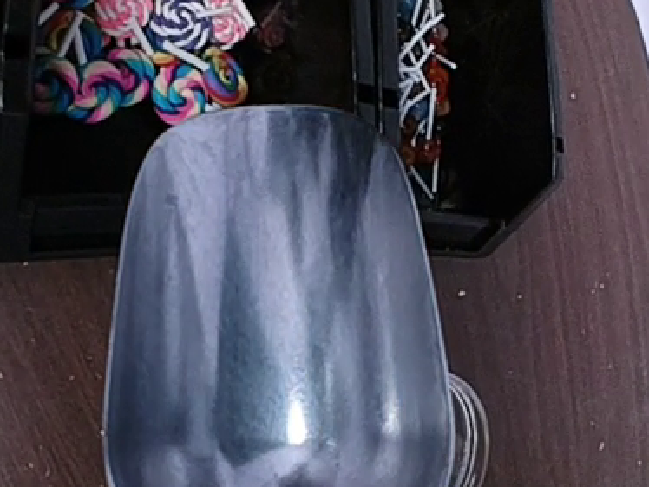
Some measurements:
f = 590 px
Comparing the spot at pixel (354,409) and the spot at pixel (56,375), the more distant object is the spot at pixel (56,375).
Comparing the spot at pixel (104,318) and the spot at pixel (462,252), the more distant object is the spot at pixel (462,252).
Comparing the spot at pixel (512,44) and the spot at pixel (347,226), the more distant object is the spot at pixel (512,44).
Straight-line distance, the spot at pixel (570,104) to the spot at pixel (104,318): 34.0 cm.
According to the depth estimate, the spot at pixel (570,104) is 39.4 cm from the camera.
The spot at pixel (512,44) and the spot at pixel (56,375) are 26.6 cm apart.
